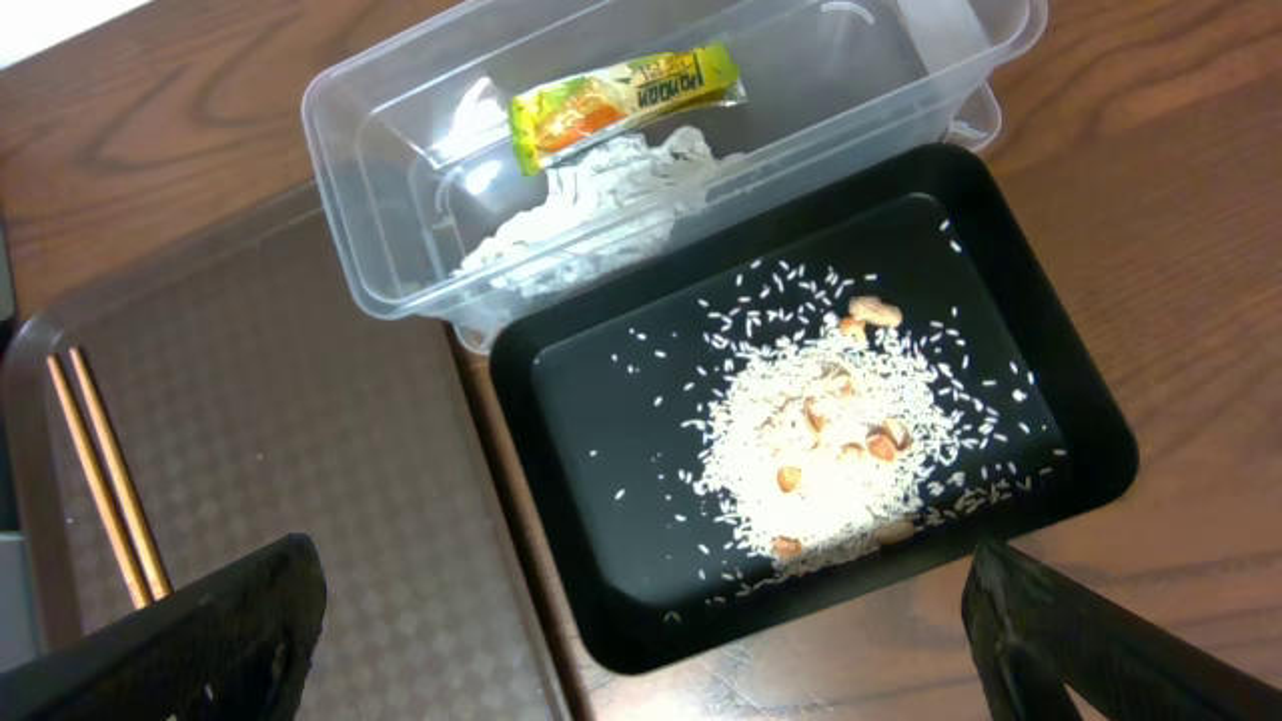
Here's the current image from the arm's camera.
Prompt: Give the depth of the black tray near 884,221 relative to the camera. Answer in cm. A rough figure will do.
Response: 36

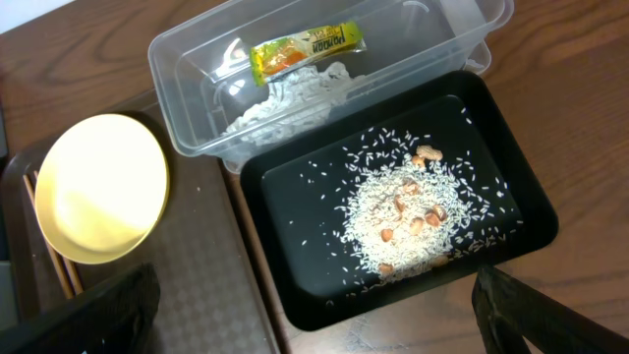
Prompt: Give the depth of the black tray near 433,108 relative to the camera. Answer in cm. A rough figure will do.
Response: 36

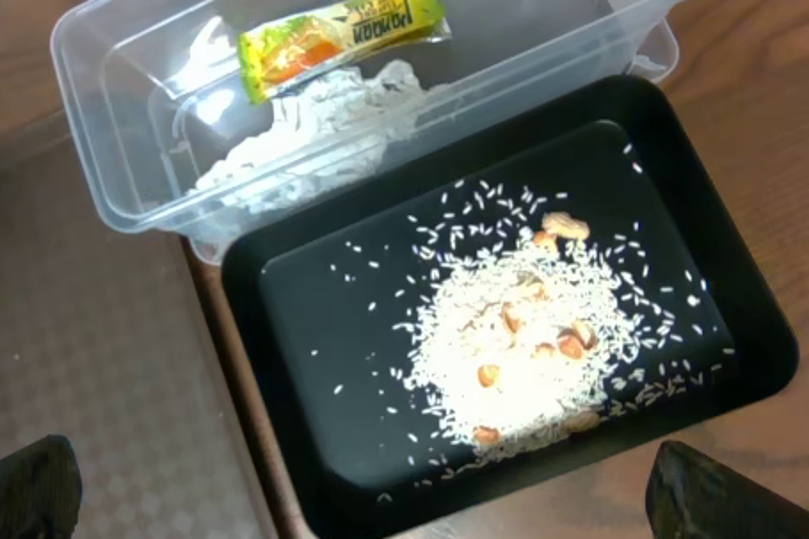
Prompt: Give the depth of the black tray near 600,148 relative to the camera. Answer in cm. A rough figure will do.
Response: 35

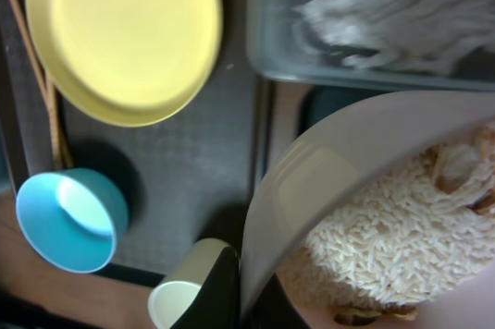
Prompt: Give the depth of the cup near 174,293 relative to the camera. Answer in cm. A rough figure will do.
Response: 27

